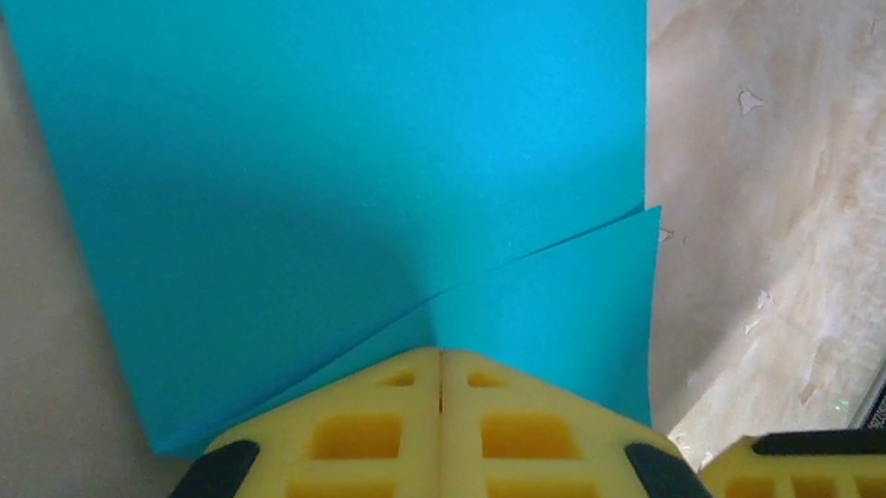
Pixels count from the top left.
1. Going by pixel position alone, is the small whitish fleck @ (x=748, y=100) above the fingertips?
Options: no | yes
yes
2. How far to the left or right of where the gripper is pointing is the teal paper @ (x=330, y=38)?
left: 1.4 centimetres
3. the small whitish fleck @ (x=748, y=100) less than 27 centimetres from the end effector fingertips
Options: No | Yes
Yes
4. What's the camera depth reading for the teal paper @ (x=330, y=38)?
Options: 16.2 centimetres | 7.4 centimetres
7.4 centimetres
